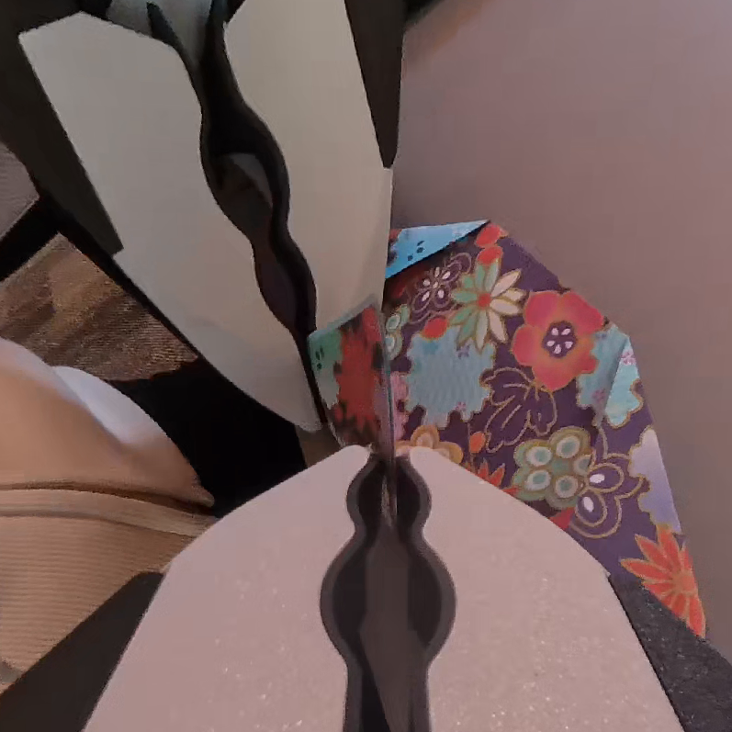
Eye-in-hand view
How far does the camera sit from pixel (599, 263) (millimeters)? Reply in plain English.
Pixel (599, 263) sits 165 mm from the camera.
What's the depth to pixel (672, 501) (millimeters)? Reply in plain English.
Measured from the camera, pixel (672, 501) is 131 mm away.
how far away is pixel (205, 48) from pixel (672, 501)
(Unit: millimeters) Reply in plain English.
The real-world distance between pixel (672, 501) and pixel (205, 48) is approximately 141 mm.
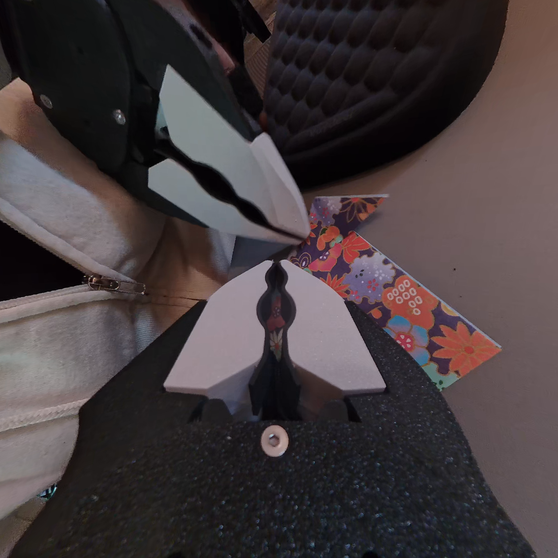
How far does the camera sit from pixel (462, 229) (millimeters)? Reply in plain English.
Pixel (462, 229) sits 91 mm from the camera.
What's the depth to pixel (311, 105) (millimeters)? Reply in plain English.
Measured from the camera, pixel (311, 105) is 131 mm away.
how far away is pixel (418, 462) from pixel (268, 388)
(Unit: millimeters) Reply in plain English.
The real-world distance between pixel (268, 388) and pixel (418, 462) is approximately 98 mm.
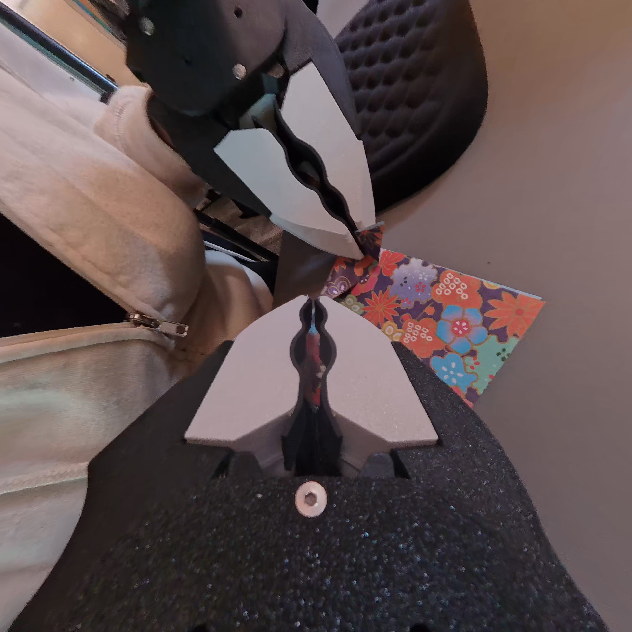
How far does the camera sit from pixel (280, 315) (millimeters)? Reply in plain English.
Pixel (280, 315) sits 109 mm from the camera.
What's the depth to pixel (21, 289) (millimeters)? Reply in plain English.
Measured from the camera, pixel (21, 289) is 137 mm away.
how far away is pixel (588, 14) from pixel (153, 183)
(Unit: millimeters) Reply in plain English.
The real-world distance between pixel (153, 183) and pixel (588, 14) is approximately 250 mm.
